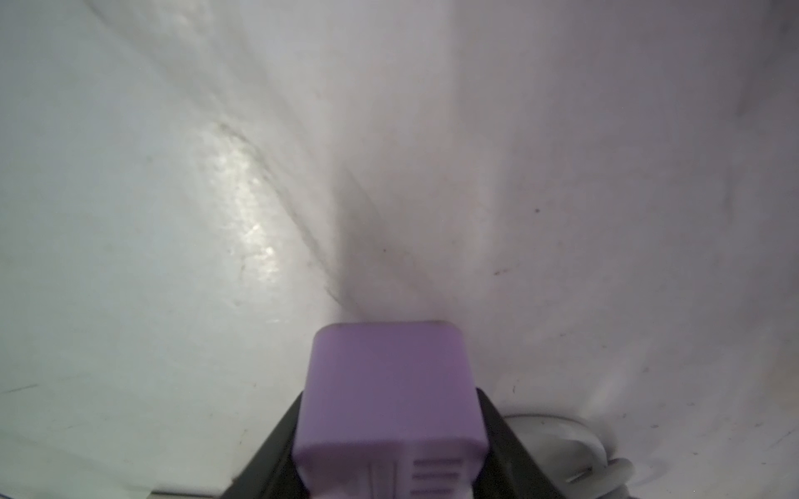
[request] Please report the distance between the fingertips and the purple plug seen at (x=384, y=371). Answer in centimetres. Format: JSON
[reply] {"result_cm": 2.9}
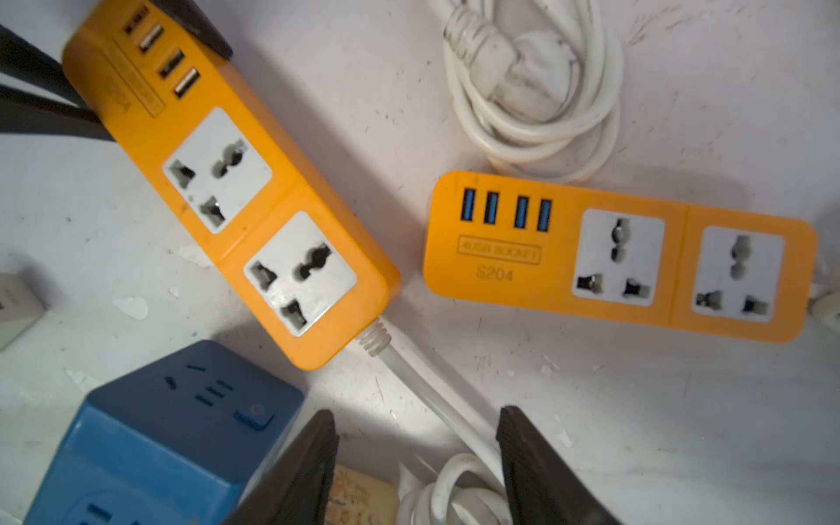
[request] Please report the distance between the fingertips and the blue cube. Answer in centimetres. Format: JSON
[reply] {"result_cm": 8.5}
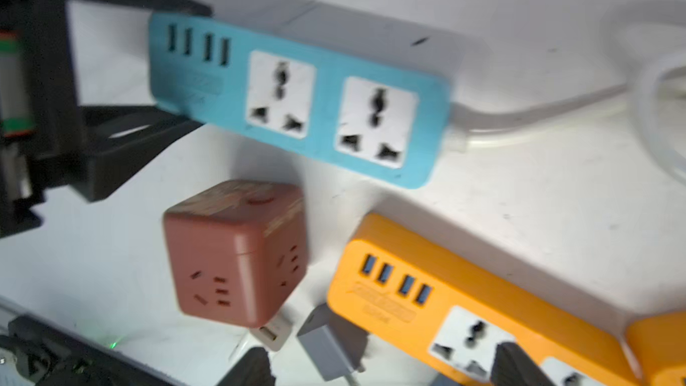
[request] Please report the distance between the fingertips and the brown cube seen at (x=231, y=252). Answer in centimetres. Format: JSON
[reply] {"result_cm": 10.0}
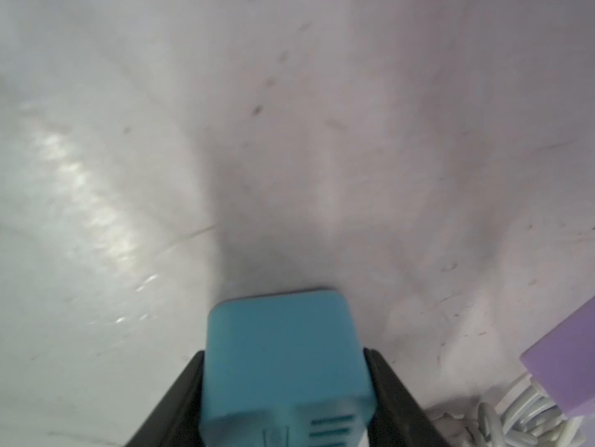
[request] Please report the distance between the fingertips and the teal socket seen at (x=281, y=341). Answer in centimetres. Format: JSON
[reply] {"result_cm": 1.9}
